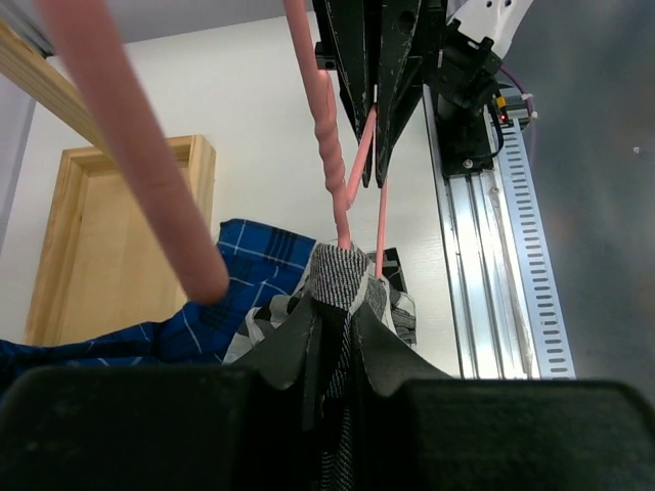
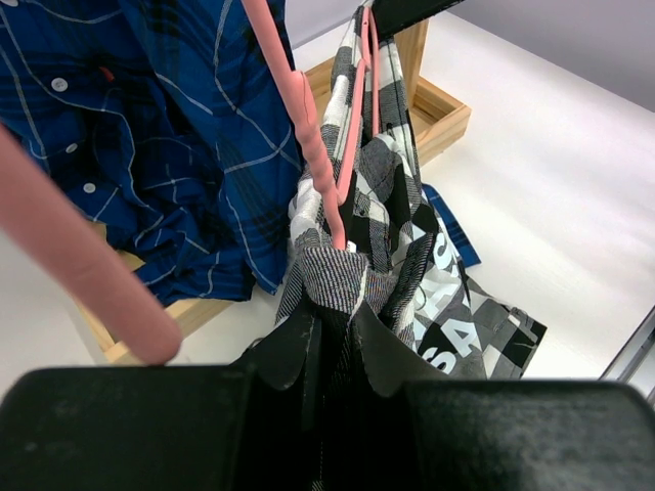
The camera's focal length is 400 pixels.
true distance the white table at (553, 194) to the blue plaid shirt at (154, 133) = 52.8 centimetres.
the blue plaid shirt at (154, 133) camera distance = 45.3 centimetres.
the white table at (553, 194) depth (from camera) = 55.9 centimetres.
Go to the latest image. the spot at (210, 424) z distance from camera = 3.5 centimetres.
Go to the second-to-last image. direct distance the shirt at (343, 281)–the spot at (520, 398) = 8.1 centimetres.
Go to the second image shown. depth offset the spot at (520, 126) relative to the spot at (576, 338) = 18.3 centimetres.
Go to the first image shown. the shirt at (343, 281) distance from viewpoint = 11.2 centimetres.
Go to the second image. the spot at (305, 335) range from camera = 9.8 centimetres.
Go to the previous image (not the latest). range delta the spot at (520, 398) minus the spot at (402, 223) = -52.7 centimetres.
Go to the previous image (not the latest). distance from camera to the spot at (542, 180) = 54.6 centimetres.
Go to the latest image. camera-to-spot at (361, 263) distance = 11.8 centimetres.
